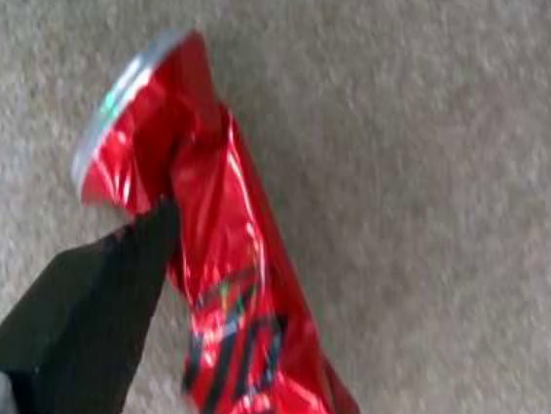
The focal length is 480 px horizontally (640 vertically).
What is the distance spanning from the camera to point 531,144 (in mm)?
199

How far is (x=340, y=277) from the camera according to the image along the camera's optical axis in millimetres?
188

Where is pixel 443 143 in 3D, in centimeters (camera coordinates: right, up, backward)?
(7.1, 2.0, -19.5)

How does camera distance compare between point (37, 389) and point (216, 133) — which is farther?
point (216, 133)

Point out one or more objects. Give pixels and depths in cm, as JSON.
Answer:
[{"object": "can", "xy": [227, 292], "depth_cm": 14.4}]

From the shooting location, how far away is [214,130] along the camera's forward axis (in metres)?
0.147

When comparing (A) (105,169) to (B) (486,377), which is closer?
(A) (105,169)

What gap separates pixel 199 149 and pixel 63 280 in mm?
59

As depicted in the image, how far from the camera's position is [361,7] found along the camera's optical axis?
7.56 inches

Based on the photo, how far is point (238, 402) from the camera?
141mm

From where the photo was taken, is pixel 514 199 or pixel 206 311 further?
pixel 514 199

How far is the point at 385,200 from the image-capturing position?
0.628 ft

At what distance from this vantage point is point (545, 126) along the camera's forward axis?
0.200 m

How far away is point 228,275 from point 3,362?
7.2 cm

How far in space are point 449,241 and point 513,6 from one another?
0.084m

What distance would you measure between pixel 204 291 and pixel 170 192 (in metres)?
0.024

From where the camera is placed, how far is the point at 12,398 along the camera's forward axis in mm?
75

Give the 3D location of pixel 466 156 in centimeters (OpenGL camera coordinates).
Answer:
(8.2, 1.6, -19.6)
